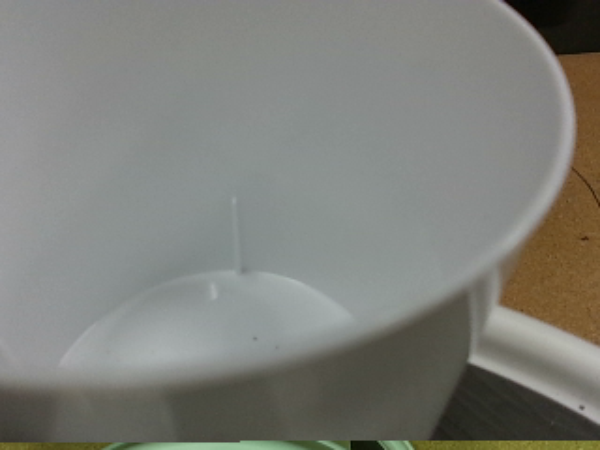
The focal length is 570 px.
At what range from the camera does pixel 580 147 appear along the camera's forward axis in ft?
2.147

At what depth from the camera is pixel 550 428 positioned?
0.145m

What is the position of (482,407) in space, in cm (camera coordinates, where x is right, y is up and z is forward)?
(4.4, -4.7, 14.8)

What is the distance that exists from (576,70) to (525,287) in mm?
530

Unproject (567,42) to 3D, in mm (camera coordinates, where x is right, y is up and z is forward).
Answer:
(403, 285, 904)

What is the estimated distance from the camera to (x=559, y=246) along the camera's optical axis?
50.1 centimetres

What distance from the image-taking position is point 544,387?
0.153m

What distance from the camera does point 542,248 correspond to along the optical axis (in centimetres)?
49.7

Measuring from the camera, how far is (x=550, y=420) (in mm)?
146

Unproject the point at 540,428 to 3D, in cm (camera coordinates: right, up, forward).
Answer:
(5.8, -5.1, 14.5)

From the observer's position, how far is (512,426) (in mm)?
145

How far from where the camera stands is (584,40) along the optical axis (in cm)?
89.9

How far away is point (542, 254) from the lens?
1.611 feet
